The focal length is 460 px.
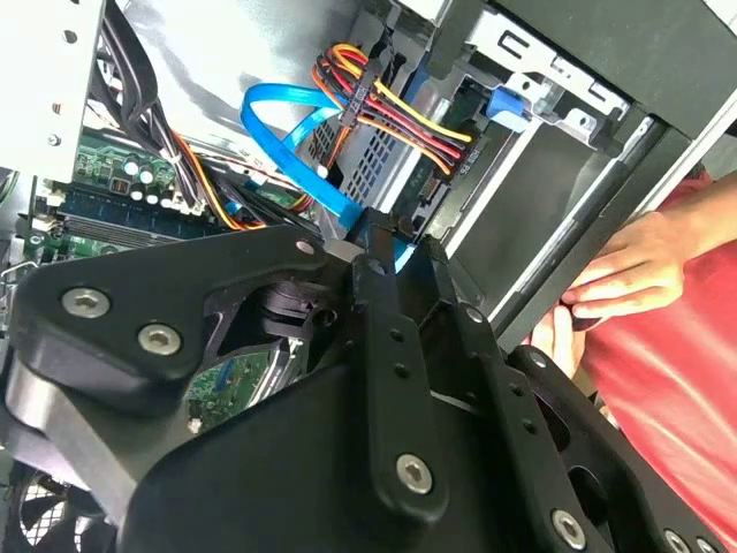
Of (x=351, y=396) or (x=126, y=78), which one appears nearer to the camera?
(x=351, y=396)

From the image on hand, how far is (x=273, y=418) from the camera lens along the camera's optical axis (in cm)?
6.9

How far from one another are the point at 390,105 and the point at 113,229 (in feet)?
0.666

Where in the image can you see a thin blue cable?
(283, 152)

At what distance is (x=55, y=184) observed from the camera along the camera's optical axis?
278 millimetres

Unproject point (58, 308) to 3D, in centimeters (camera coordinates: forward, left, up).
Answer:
(6.5, 4.4, -0.5)

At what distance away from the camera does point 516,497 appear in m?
0.068

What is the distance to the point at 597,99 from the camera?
174 millimetres

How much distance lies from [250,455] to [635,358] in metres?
0.729

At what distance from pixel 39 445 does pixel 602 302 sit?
479 mm

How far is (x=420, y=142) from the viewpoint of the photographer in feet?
0.585

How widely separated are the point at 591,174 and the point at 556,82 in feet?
0.200

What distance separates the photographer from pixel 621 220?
21.1cm

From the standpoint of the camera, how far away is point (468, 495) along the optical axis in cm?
7.1

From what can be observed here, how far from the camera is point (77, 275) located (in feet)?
0.234

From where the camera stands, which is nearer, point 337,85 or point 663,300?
point 337,85

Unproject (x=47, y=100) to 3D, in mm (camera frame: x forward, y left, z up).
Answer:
(127, 89, 49)
